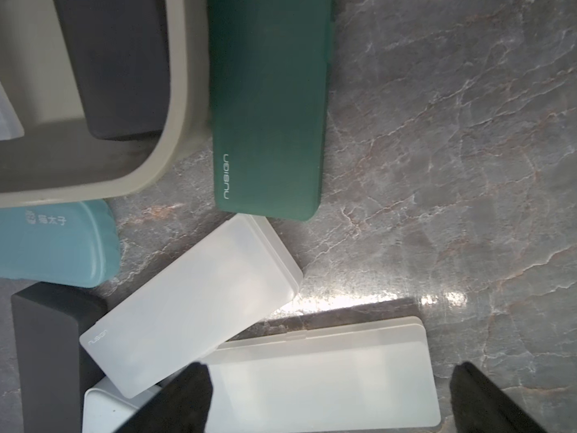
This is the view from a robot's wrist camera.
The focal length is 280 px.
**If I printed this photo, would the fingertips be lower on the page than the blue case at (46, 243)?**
Yes.

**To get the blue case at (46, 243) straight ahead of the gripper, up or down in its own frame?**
You'd move down.

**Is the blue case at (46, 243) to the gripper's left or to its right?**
Left, that's it.

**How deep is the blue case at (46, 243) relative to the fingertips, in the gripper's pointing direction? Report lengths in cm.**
12.9 cm more.

